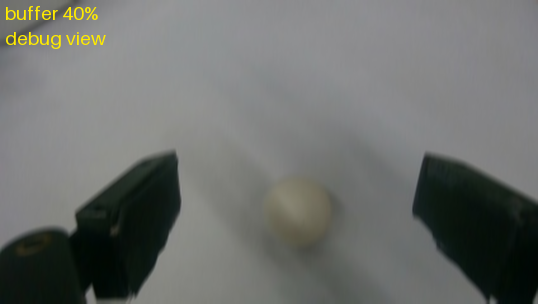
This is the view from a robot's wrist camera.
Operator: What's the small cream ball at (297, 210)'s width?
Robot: 0.038 m
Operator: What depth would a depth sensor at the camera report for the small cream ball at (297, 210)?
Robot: 0.145 m
